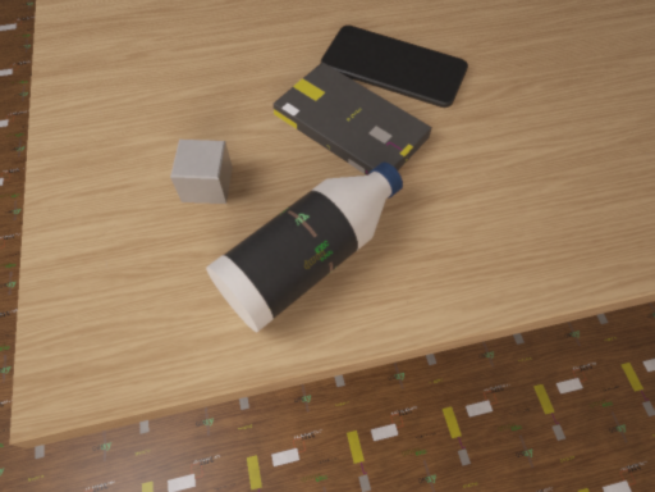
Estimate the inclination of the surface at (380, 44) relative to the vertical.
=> About 90°
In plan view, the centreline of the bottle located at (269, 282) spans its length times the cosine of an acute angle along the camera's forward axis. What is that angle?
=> About 47°
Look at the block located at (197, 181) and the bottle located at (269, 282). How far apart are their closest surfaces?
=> About 6.2 cm
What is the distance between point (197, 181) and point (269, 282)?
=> About 13.1 cm
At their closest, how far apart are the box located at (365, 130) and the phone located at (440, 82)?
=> About 0.5 cm
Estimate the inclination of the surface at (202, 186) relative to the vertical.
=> About 0°
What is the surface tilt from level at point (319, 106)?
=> About 0°
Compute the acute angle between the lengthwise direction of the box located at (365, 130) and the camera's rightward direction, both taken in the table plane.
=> About 40°
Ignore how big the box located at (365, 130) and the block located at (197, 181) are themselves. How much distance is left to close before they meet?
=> About 7.8 cm
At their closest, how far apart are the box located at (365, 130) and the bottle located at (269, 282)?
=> About 0.6 cm
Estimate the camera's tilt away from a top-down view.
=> About 28°
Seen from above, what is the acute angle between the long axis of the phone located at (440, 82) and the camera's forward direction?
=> About 67°
